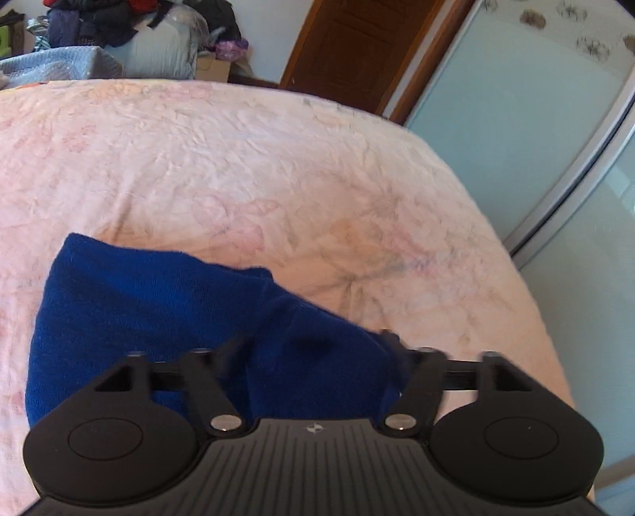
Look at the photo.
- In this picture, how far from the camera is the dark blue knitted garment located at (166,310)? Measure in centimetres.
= 15.2
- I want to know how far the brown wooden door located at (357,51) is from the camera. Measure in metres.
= 1.816
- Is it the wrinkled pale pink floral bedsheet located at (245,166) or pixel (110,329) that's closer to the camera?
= pixel (110,329)
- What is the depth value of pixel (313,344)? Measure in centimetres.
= 15.2
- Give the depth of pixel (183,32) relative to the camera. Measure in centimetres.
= 113.5
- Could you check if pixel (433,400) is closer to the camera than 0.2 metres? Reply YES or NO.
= YES
